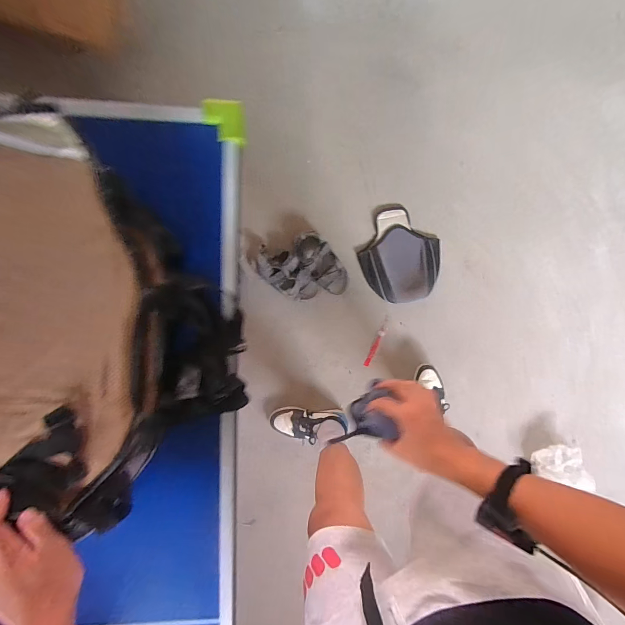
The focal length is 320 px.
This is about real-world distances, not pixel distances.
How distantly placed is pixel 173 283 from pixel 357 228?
0.889 metres

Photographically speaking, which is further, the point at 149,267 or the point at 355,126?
the point at 355,126

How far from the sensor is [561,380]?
1.212m

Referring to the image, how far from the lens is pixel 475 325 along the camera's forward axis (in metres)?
1.221

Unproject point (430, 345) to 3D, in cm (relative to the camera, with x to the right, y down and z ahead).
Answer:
(43.6, 12.1, 119.6)

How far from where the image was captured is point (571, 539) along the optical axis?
351 millimetres

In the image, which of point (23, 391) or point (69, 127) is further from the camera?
point (23, 391)

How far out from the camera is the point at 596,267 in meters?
1.231

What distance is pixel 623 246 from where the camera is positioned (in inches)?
48.99

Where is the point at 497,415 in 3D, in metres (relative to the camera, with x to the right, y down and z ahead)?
(0.705, 0.393, 1.234)

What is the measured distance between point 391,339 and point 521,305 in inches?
20.26

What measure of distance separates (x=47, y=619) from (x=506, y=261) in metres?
1.444

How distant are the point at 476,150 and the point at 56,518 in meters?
1.548

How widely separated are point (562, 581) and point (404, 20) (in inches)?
58.93

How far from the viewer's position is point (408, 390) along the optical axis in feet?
1.687

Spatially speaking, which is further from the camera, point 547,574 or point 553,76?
point 553,76

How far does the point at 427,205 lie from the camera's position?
1.249 meters

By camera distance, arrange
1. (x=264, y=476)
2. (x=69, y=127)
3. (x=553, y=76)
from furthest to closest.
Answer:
(x=553, y=76) → (x=264, y=476) → (x=69, y=127)

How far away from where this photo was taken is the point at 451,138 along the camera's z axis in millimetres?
1230

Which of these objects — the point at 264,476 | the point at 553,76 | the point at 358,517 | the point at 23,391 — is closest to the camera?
the point at 23,391

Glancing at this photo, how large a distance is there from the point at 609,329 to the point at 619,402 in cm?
27.6

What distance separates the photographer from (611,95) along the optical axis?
1270mm

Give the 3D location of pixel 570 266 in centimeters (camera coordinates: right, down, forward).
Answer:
(97.0, -17.2, 121.9)
